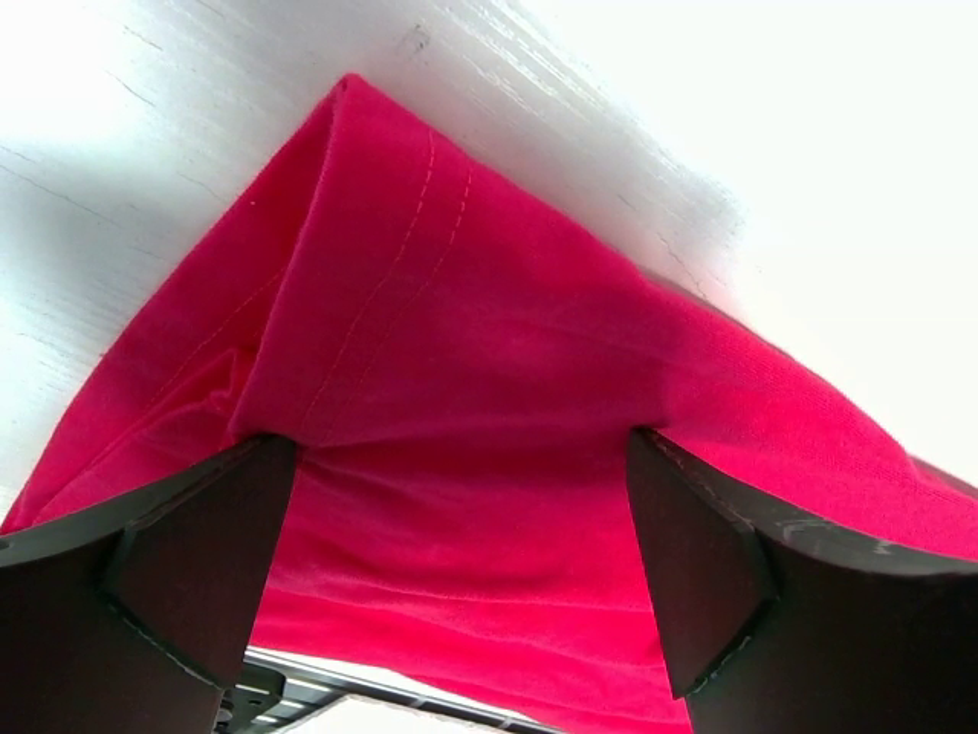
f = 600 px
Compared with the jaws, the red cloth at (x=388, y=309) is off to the left.
